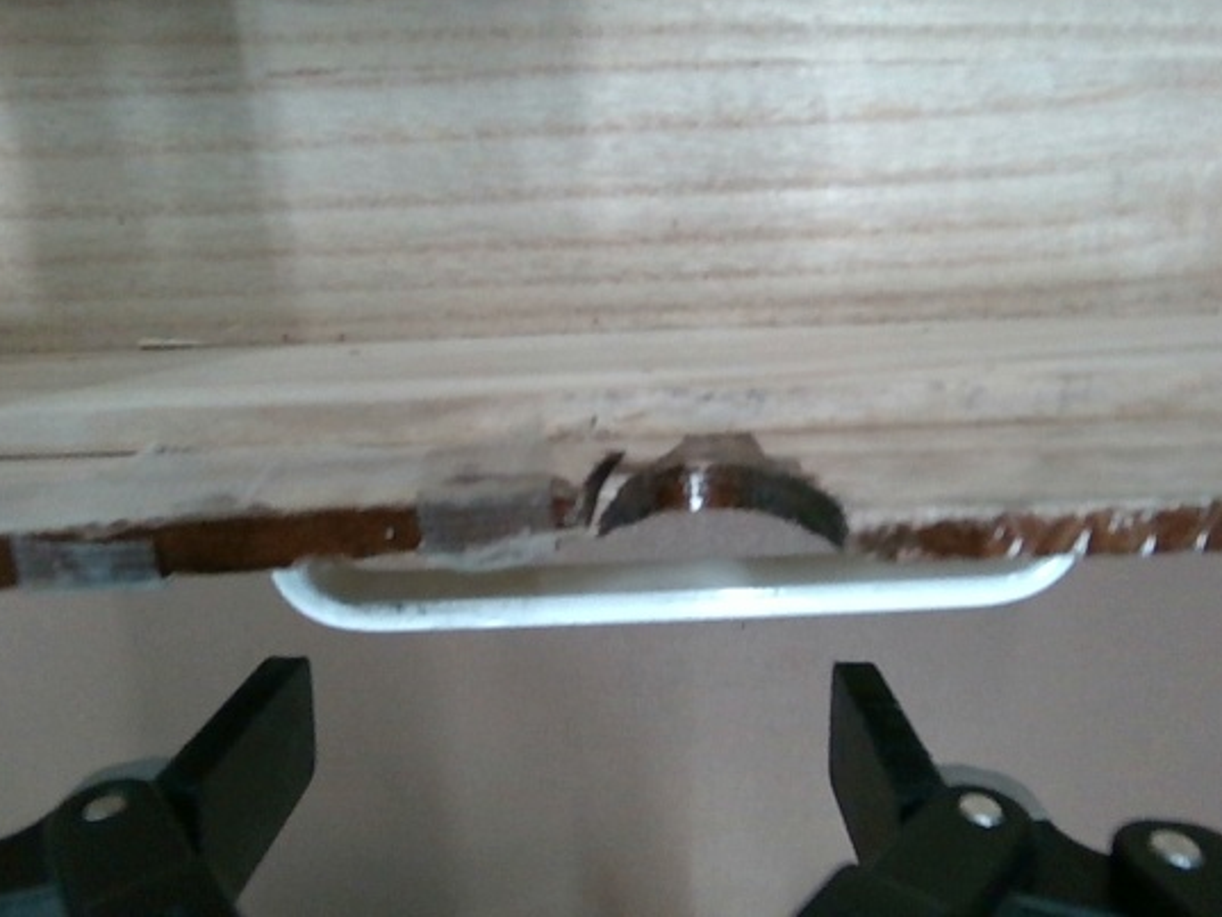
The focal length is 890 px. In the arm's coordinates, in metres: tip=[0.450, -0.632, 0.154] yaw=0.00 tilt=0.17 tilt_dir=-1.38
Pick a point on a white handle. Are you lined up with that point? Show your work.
White handle: pixel (676, 597)
Spot straight below the gripper: (575, 595)
Error right in the picture: about 0.021 m
Error up in the picture: about 0.015 m
Picture right, in the arm's axes = (cos(yaw), sin(yaw)) = (cos(0.00), sin(0.00)) = (1.000, 0.000)
Picture up, in the arm's axes = (-sin(yaw), cos(yaw)) = (0.000, 1.000)
Move = error right * picture right + error up * picture up = 0.021 * (1.000, 0.000) + 0.015 * (0.000, 1.000) = (0.021, 0.015) m
Goal = tip + move = (0.450, -0.632) + (0.021, 0.015) = (0.471, -0.617) m
Distance to move = sqrt(0.021^2 + 0.015^2) = 0.026 m
Lined up (within 0.02 m)? 0.026 >= 0.02, so no
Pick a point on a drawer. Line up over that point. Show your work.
Drawer: pixel (686, 98)
Spot straight below the gripper: (575, 595)
Error right in the picture: about 0.026 m
Error up in the picture: about 0.112 m
Picture right, in the arm's axes = (cos(yaw), sin(yaw)) = (cos(0.00), sin(0.00)) = (1.000, 0.000)
Picture up, in the arm's axes = (-sin(yaw), cos(yaw)) = (0.000, 1.000)
Move = error right * picture right + error up * picture up = 0.026 * (1.000, 0.000) + 0.112 * (0.000, 1.000) = (0.026, 0.112) m
Goal = tip + move = (0.450, -0.632) + (0.026, 0.112) = (0.476, -0.520) m
Distance to move = sqrt(0.026^2 + 0.112^2) = 0.115 m
Lined up before moving (within 0.02 m)? 0.115 >= 0.02, so no
